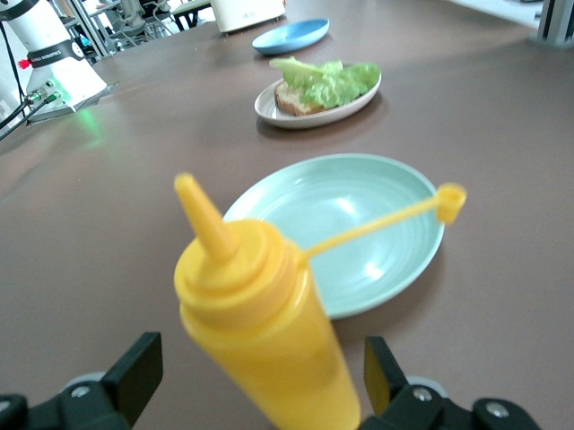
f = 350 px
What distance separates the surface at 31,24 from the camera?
0.853 m
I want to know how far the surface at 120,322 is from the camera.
0.305 m
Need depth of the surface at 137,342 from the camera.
0.136 m
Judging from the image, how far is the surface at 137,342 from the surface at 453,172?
0.319 m
